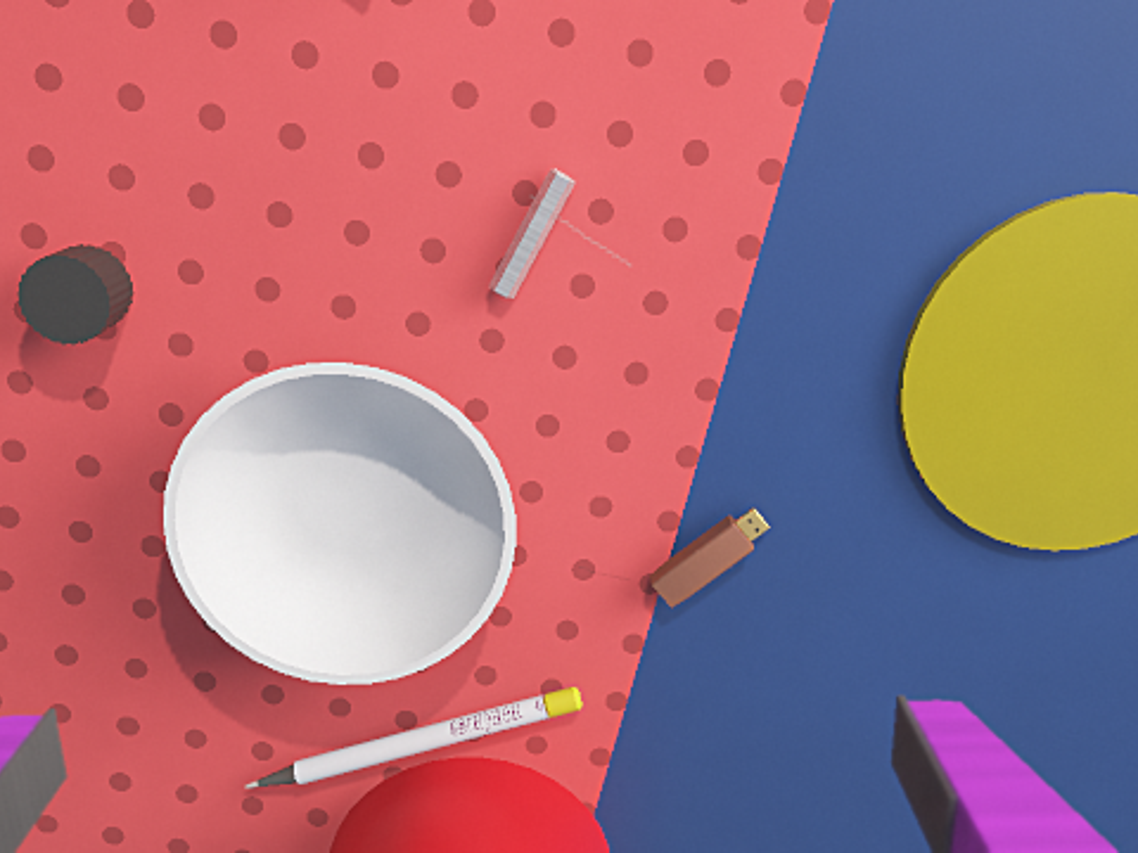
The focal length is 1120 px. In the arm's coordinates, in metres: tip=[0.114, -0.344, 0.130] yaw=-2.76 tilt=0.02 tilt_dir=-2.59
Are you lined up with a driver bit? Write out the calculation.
Driver bit: pixel (532, 233)
Where the gripper would land: (517, 311)
Gap right in the image ≈ 0.004 m
Gap up in the image ≈ 0.022 m
Image right, in the arm's axes = (cos(yaw), sin(yaw)) = (cos(-2.76), sin(-2.76)) = (-0.928, -0.372)
Image up, in the arm's axes = (-sin(yaw), cos(yaw)) = (0.372, -0.928)
Move = gap right × image right + gap up × image up = 0.004 × (-0.928, -0.372) + 0.022 × (0.372, -0.928) = (0.004, -0.022) m
Target = tip + move = (0.114, -0.344) + (0.004, -0.022) = (0.118, -0.366) m
Length of the move = √(0.004² + (-0.022)²) = 0.022 m
Lined up (within 0.02 m)? 0.022 ≥ 0.02, so no
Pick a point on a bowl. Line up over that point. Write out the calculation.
Bowl: pixel (340, 522)
Where the gripper would land: (517, 311)
Gap right in the image ≈ -0.052 m
Gap up in the image ≈ -0.061 m
Image right, in the arm's axes = (cos(yaw), sin(yaw)) = (cos(-2.76), sin(-2.76)) = (-0.928, -0.372)
Image up, in the arm's axes = (-sin(yaw), cos(yaw)) = (0.372, -0.928)
Move = gap right × image right + gap up × image up = -0.052 × (-0.928, -0.372) + (-0.061) × (0.372, -0.928) = (0.026, 0.076) m
Target = tip + move = (0.114, -0.344) + (0.026, 0.076) = (0.140, -0.268) m
Length of the move = √(0.026² + 0.076²) = 0.080 m
Lined up before moving (within 0.02 m)? 0.080 ≥ 0.02, so no
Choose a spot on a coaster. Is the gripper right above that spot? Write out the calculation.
Coaster: pixel (1084, 370)
Where the gripper would land: (517, 311)
Gap right in the image ≈ 0.159 m
Gap up in the image ≈ -0.019 m
Image right, in the arm's axes = (cos(yaw), sin(yaw)) = (cos(-2.76), sin(-2.76)) = (-0.928, -0.372)
Image up, in the arm's axes = (-sin(yaw), cos(yaw)) = (0.372, -0.928)
Move = gap right × image right + gap up × image up = 0.159 × (-0.928, -0.372) + (-0.019) × (0.372, -0.928) = (-0.155, -0.042) m
Target = tip + move = (0.114, -0.344) + (-0.155, -0.042) = (-0.041, -0.386) m
Length of the move = √((-0.155)² + (-0.042)²) = 0.161 m
Lined up (within 0.02 m)? 0.161 ≥ 0.02, so no
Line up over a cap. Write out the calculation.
Cap: pixel (74, 294)
Where the gripper would land: (517, 311)
Gap right in the image ≈ -0.113 m
Gap up in the image ≈ 0.010 m
Image right, in the arm's axes = (cos(yaw), sin(yaw)) = (cos(-2.76), sin(-2.76)) = (-0.928, -0.372)
Image up, in the arm's axes = (-sin(yaw), cos(yaw)) = (0.372, -0.928)
Move = gap right × image right + gap up × image up = -0.113 × (-0.928, -0.372) + 0.010 × (0.372, -0.928) = (0.109, 0.033) m
Target = tip + move = (0.114, -0.344) + (0.109, 0.033) = (0.223, -0.311) m
Length of the move = √(0.109² + 0.033²) = 0.114 m
Lined up before moving (within 0.02 m)? 0.114 ≥ 0.02, so no
